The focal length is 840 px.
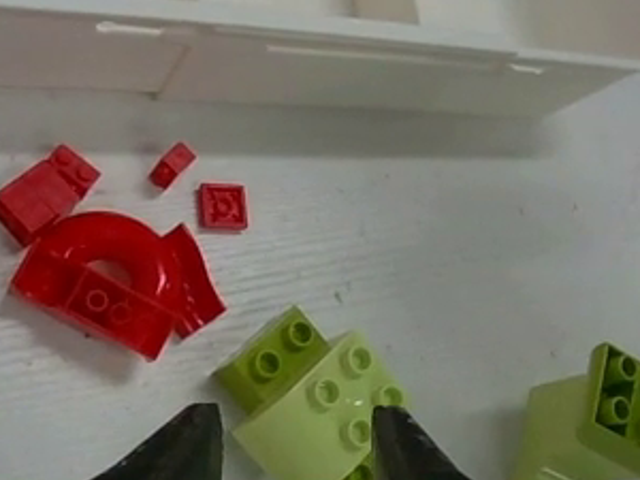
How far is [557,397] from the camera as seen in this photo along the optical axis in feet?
1.004

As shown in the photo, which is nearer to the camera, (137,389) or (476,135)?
(137,389)

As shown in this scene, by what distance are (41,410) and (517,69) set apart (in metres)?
0.207

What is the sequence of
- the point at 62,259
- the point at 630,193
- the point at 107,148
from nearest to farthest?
the point at 62,259 < the point at 107,148 < the point at 630,193

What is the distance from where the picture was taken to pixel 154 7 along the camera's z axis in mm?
239

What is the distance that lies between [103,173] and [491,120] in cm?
17.6

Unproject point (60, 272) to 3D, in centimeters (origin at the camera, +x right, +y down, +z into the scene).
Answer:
(-7.6, 1.0, 24.8)

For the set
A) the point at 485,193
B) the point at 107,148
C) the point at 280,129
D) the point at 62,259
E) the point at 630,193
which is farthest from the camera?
the point at 630,193

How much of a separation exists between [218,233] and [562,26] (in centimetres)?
19.6

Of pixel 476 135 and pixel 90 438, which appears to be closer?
pixel 90 438

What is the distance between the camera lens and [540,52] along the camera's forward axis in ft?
1.017

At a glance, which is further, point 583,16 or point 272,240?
point 583,16

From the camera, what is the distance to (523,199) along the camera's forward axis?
0.369 metres

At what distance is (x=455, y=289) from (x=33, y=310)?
163mm

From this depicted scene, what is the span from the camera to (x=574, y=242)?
1.230ft

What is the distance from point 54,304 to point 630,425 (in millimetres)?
193

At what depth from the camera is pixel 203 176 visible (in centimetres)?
30.0

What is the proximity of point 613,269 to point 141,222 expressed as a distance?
0.223 meters

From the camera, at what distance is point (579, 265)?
37.2cm

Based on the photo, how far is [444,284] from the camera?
334 mm

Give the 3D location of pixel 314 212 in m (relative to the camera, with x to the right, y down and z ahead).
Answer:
(-0.002, -0.010, 0.317)

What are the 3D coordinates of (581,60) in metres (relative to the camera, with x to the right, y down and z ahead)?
(0.098, -0.067, 0.318)

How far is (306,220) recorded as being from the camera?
0.314 meters
